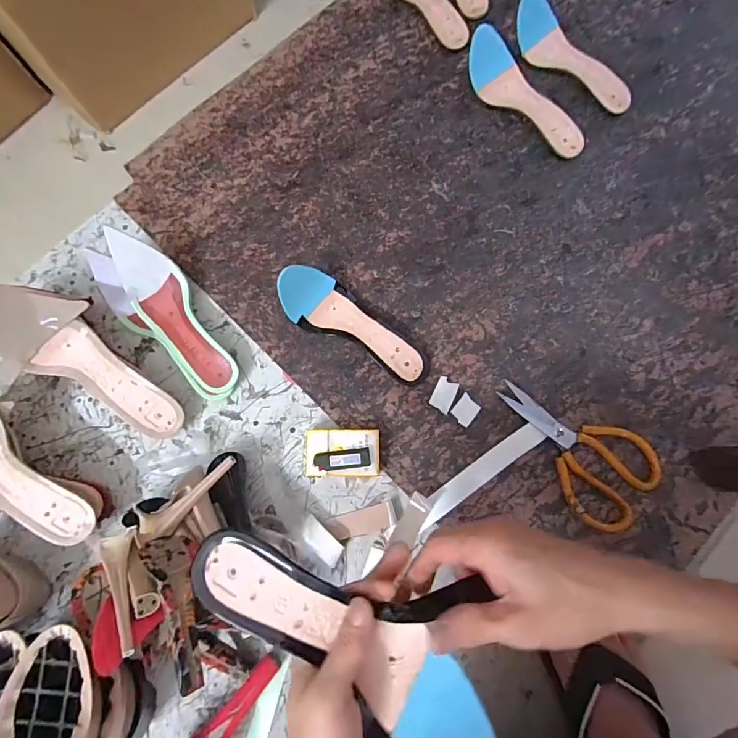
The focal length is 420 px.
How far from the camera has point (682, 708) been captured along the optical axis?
424mm

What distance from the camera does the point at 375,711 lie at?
10.83 inches

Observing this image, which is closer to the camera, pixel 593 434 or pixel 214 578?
pixel 214 578

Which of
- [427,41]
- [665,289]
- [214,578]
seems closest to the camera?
[214,578]

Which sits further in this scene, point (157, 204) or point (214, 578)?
point (157, 204)

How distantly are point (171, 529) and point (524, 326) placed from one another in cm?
48.9

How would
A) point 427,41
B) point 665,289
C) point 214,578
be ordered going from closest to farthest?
point 214,578, point 665,289, point 427,41

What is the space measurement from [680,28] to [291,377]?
2.648ft

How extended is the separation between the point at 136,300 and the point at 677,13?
36.50 inches

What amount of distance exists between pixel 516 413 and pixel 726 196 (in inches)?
17.47

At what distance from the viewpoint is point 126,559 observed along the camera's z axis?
432 mm

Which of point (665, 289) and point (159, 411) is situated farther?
point (665, 289)

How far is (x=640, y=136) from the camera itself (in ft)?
2.05

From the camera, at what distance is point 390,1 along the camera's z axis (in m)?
0.69

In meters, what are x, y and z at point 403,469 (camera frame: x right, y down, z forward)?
(0.044, 0.127, 0.530)

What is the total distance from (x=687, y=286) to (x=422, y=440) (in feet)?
1.37

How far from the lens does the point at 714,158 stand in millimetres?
614

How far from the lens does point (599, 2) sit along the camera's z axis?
2.242 ft

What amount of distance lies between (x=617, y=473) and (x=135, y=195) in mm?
760

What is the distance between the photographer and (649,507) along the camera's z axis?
515 millimetres

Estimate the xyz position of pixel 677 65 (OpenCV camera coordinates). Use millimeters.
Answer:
(474, -467, 648)

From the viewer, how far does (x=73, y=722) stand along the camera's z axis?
37.2 cm

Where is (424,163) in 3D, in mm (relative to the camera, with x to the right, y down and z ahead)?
(83, -305, 624)
